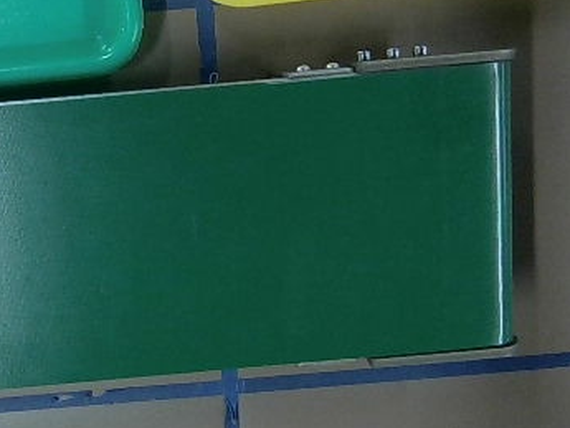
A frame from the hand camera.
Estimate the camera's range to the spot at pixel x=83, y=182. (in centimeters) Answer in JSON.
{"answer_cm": 38}

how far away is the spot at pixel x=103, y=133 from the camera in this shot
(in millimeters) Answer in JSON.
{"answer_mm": 372}

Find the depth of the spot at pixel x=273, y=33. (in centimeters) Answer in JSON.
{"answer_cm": 44}

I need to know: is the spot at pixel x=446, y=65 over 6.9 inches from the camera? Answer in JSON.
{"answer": true}

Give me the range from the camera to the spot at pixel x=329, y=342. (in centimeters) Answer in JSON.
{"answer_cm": 41}

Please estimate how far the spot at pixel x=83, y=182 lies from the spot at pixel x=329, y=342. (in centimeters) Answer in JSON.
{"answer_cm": 15}

